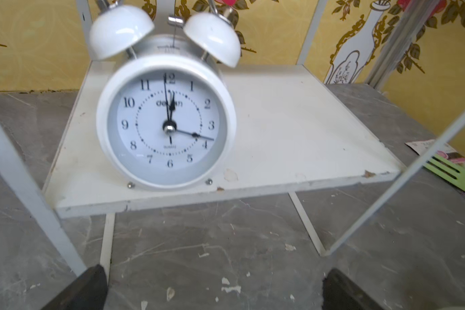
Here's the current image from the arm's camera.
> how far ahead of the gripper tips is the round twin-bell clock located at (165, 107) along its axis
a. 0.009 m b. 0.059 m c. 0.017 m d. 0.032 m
b. 0.059 m
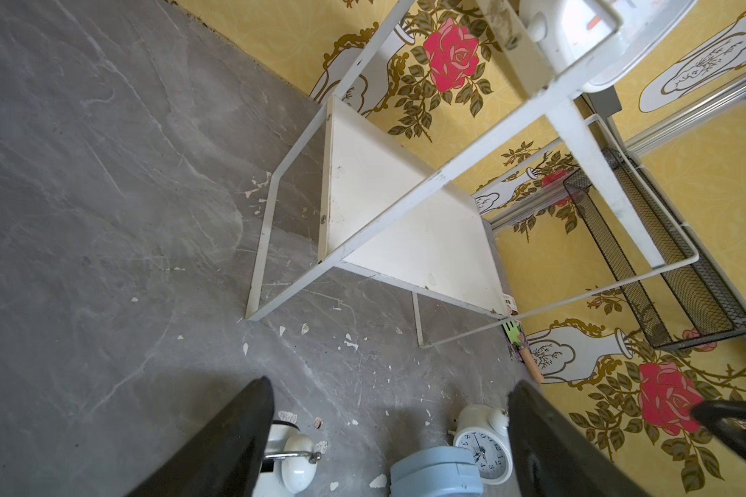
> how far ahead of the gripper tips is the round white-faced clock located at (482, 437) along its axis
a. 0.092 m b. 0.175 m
b. 0.175 m
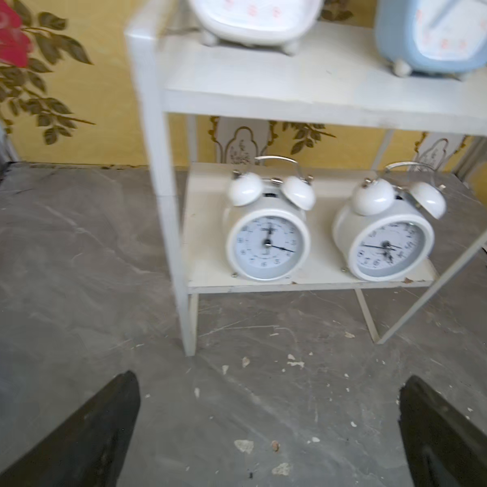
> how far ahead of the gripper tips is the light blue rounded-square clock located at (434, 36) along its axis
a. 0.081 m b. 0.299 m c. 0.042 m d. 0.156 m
d. 0.156 m
